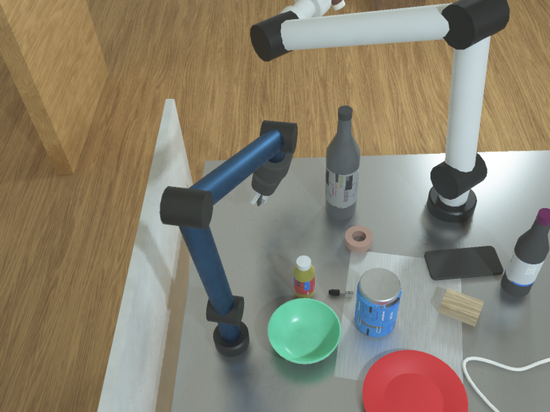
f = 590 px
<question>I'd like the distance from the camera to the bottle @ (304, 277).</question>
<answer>The bottle @ (304, 277) sits about 4.0 feet away.</answer>
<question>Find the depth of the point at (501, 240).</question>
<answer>4.4 feet.</answer>
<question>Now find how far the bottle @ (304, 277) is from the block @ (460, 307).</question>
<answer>About 1.1 feet, straight-line.</answer>
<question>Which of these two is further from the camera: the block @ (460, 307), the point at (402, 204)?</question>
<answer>The point at (402, 204) is farther.</answer>
